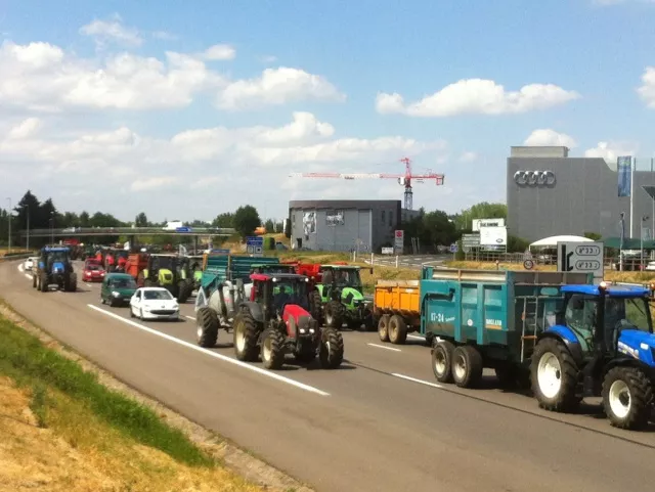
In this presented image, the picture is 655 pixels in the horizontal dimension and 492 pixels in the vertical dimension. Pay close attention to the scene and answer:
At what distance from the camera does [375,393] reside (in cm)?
1816

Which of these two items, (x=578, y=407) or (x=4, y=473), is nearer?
(x=4, y=473)

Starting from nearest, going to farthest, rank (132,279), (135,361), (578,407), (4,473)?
(4,473)
(578,407)
(135,361)
(132,279)

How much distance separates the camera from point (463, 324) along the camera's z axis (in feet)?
63.0

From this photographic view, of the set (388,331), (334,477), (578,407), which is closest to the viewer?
(334,477)

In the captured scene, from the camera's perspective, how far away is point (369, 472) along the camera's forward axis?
11.4 m

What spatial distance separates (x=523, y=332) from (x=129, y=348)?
13292mm

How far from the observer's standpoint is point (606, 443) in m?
13.1

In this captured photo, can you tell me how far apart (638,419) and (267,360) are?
10.1 metres

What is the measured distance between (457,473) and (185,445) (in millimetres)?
3695

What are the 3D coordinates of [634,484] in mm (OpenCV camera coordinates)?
(3772, 2934, 10812)

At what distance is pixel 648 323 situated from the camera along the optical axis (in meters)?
15.1

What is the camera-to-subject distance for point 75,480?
8359mm

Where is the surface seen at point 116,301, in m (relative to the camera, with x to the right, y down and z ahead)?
(-10.65, 2.78, 44.28)

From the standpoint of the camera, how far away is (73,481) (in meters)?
8.30

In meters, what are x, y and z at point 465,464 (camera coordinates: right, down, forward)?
(1.85, 2.95, 11.84)

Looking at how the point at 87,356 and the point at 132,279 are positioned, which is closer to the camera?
the point at 87,356

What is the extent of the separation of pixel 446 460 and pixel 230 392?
23.4ft

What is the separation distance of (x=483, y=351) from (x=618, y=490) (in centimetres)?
844

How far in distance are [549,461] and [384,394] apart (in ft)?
20.7

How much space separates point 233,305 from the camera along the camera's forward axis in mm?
26109

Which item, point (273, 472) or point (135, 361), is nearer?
point (273, 472)

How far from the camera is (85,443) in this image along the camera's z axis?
10.2m
